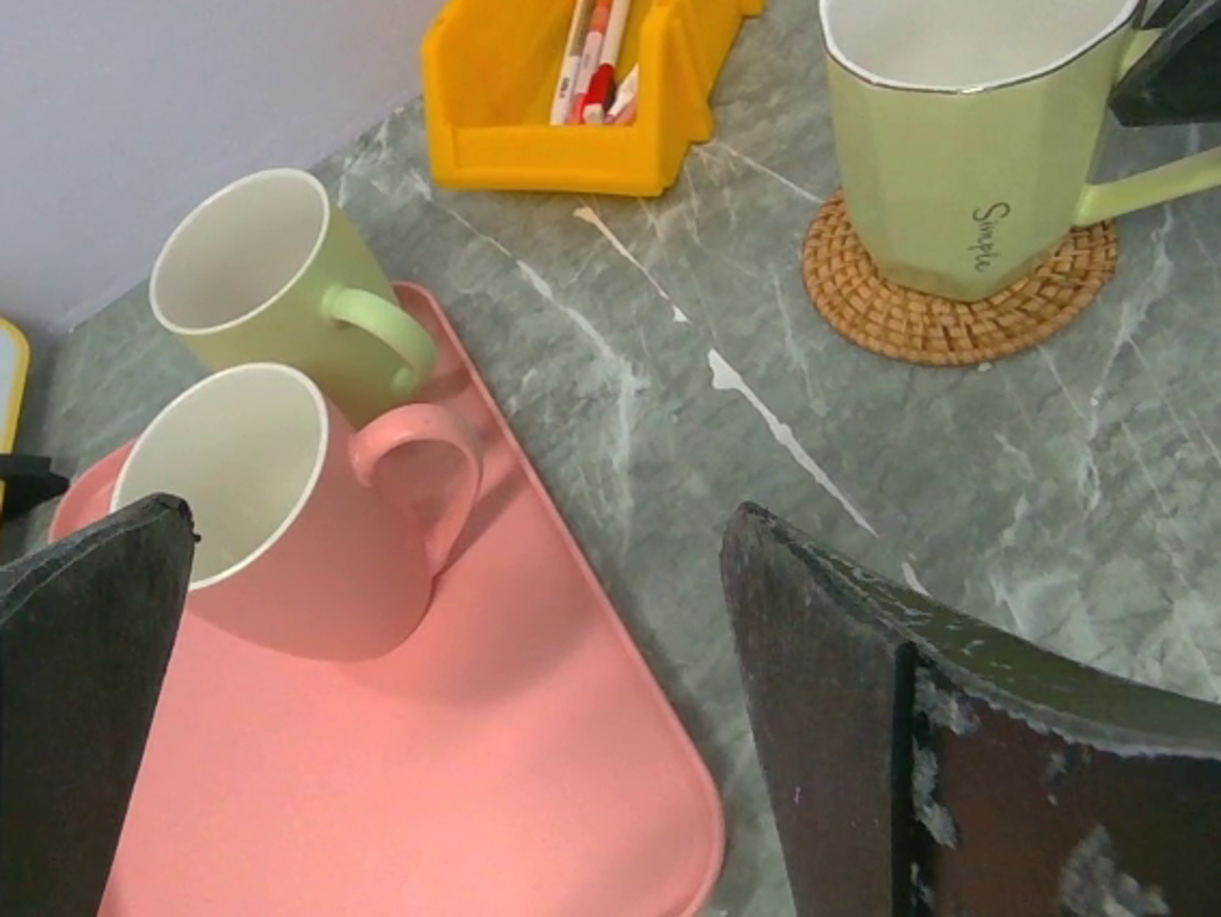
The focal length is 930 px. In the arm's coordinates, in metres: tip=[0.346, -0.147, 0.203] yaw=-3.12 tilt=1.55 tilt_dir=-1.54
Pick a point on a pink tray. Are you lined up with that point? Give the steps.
Pink tray: pixel (462, 777)
Where the gripper would land, going straight down: (694, 801)
Gap right in the picture ≈ -0.080 m
Gap up in the picture ≈ 0.016 m
Picture right, in the arm's axes = (cos(yaw), sin(yaw)) = (cos(-3.12), sin(-3.12)) = (-1.000, -0.022)
Picture up, in the arm's axes = (-sin(yaw), cos(yaw)) = (0.022, -1.000)
Move = gap right · picture right + gap up · picture up = -0.080 · (-1.000, -0.022) + 0.016 · (0.022, -1.000) = (0.080, -0.014) m
New position = tip + move = (0.346, -0.147) + (0.080, -0.014) = (0.426, -0.161) m
Length of the move = √(0.080² + (-0.014)²) = 0.081 m
Lined up (within 0.02 m)? 0.081 ≥ 0.02, so no
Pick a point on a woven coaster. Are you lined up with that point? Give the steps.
Woven coaster: pixel (920, 329)
Where the gripper would land, going straight down: (694, 801)
Gap right in the picture ≈ 0.103 m
Gap up in the picture ≈ 0.152 m
Picture right, in the arm's axes = (cos(yaw), sin(yaw)) = (cos(-3.12), sin(-3.12)) = (-1.000, -0.022)
Picture up, in the arm's axes = (-sin(yaw), cos(yaw)) = (0.022, -1.000)
Move = gap right · picture right + gap up · picture up = 0.103 · (-1.000, -0.022) + 0.152 · (0.022, -1.000) = (-0.100, -0.154) m
New position = tip + move = (0.346, -0.147) + (-0.100, -0.154) = (0.246, -0.301) m
Length of the move = √((-0.100)² + (-0.154)²) = 0.184 m
Lined up (within 0.02 m)? 0.184 ≥ 0.02, so no
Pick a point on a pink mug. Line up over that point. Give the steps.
Pink mug: pixel (318, 566)
Where the gripper would land, going straight down: (694, 801)
Gap right in the picture ≈ -0.093 m
Gap up in the picture ≈ 0.059 m
Picture right, in the arm's axes = (cos(yaw), sin(yaw)) = (cos(-3.12), sin(-3.12)) = (-1.000, -0.022)
Picture up, in the arm's axes = (-sin(yaw), cos(yaw)) = (0.022, -1.000)
Move = gap right · picture right + gap up · picture up = -0.093 · (-1.000, -0.022) + 0.059 · (0.022, -1.000) = (0.094, -0.057) m
New position = tip + move = (0.346, -0.147) + (0.094, -0.057) = (0.440, -0.204) m
Length of the move = √(0.094² + (-0.057)²) = 0.110 m
Lined up already (within 0.02 m)? 0.110 ≥ 0.02, so no
